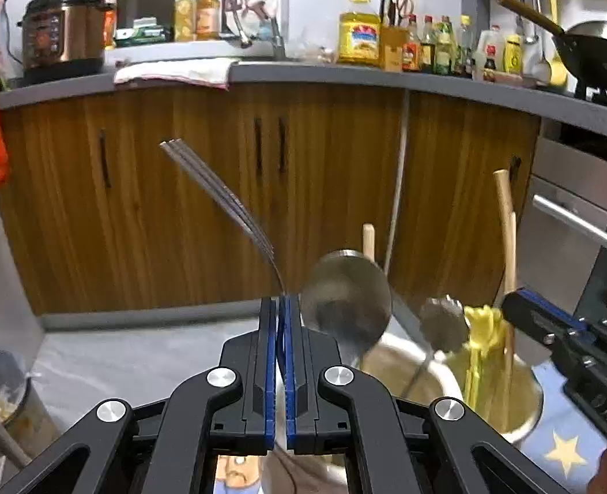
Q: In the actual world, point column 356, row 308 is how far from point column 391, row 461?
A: 9.1 cm
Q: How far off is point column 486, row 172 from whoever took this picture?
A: 70.0 cm
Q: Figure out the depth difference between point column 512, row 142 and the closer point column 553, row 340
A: 46.6 cm
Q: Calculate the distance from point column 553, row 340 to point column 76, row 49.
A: 111.7 cm
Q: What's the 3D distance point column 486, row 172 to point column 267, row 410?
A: 77.5 cm
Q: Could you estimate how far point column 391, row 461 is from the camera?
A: 5.6 cm
